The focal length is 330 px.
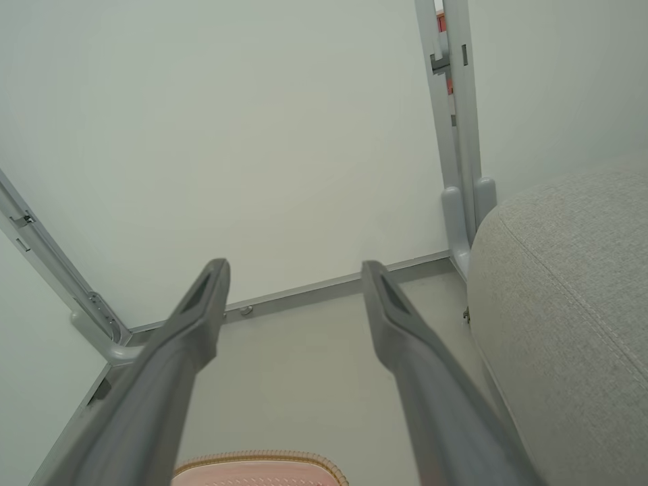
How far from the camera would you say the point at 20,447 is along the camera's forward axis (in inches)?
20.85

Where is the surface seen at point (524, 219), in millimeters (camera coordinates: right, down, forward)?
(222, -26, 391)

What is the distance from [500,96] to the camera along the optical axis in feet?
2.033

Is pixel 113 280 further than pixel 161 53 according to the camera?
Yes

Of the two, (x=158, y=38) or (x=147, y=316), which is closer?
(x=158, y=38)

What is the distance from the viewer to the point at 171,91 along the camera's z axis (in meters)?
0.587

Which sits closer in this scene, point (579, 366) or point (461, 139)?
point (579, 366)

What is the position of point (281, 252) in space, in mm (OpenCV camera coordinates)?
(-99, 22, 770)

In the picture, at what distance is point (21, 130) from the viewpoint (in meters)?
0.598

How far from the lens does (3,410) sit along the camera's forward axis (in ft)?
1.701

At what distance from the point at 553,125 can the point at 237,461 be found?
0.768 meters

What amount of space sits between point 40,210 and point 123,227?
0.201m

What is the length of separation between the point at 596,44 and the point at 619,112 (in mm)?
137

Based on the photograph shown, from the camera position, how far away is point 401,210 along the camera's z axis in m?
0.729

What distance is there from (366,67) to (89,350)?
0.859 metres

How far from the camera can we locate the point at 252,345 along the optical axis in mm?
801

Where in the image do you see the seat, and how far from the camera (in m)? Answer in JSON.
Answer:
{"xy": [601, 298], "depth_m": 0.276}

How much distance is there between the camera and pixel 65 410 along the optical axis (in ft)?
2.076
